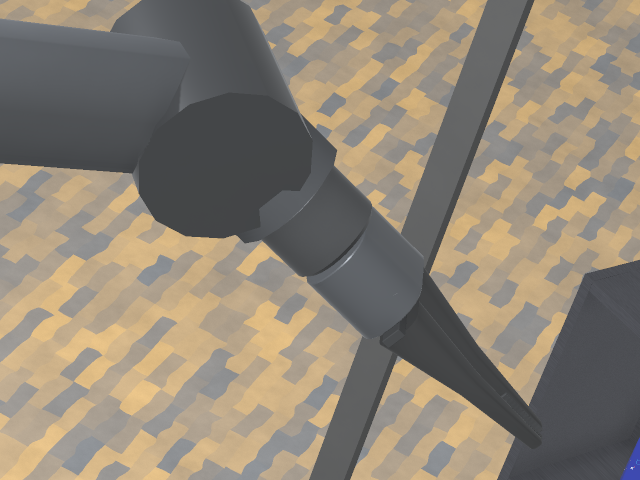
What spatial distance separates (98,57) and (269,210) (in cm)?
14.1

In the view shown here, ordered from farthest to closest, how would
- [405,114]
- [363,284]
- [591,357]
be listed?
1. [405,114]
2. [591,357]
3. [363,284]

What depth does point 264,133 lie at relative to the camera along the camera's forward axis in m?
1.368

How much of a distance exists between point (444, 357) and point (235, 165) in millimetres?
178

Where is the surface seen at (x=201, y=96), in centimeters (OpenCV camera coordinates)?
(-6.4, -7.7, 134.6)

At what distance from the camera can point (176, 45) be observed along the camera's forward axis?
54.30 inches

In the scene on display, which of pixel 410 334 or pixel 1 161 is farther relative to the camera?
pixel 410 334

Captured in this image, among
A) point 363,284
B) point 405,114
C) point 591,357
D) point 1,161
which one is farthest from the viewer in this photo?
point 405,114

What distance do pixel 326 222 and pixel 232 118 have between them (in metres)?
0.097

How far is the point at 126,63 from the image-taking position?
1339mm

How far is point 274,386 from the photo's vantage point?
11.170 ft

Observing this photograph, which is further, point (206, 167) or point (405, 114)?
point (405, 114)

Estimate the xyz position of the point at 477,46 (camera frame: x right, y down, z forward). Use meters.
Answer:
(0.146, -0.179, 2.318)

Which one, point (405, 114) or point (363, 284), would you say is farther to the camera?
point (405, 114)

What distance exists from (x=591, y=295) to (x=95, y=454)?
0.763 meters

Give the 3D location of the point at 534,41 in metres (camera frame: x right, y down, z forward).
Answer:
(0.379, -0.351, 4.421)

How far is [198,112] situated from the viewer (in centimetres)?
134.7

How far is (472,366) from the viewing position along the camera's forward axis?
147.6 cm

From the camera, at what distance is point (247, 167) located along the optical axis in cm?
138.0

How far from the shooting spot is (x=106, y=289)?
3474mm

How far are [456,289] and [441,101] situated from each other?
1.748ft

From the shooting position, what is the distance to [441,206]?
94.82 inches

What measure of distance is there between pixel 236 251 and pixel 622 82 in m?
1.039
